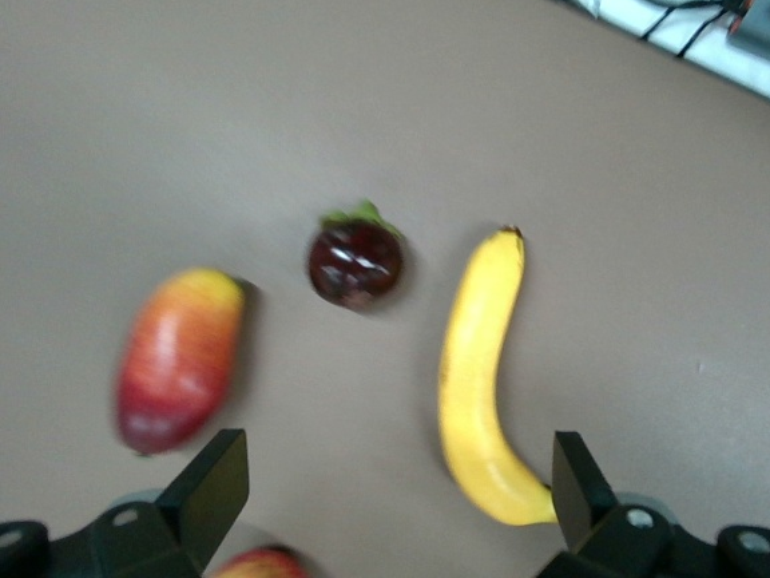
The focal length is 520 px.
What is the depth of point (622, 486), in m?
0.33
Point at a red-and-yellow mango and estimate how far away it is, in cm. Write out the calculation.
Pixel: (181, 357)
Endpoints: (149, 453), (210, 269)
Apparent span = sqrt((210 - 149)^2 + (453 - 269)^2) = 194 px
Actual span: about 11.6 cm
Distance from the camera = focal length * actual span / apparent span = 520 * 11.6 / 194 = 31.1 cm
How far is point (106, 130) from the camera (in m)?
0.38
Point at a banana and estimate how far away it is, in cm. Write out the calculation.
Pixel: (480, 377)
Endpoints: (472, 255), (504, 523)
Apparent span = sqrt((504 - 472)^2 + (523 - 255)^2) = 270 px
Actual span: about 16.4 cm
Distance from the camera = focal length * actual span / apparent span = 520 * 16.4 / 270 = 31.6 cm
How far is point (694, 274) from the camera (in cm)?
34.2
